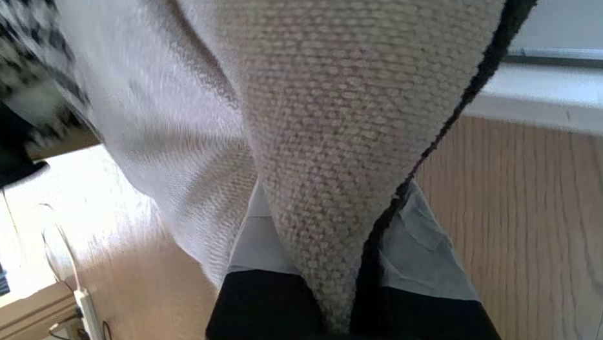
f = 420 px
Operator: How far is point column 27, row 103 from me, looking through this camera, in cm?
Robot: 33.1 centimeters
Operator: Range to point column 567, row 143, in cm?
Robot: 27.2 centimeters
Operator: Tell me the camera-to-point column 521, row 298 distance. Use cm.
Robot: 32.9 centimeters
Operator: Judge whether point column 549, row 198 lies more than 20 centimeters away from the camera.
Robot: Yes
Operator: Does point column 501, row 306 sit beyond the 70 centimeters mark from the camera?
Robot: No
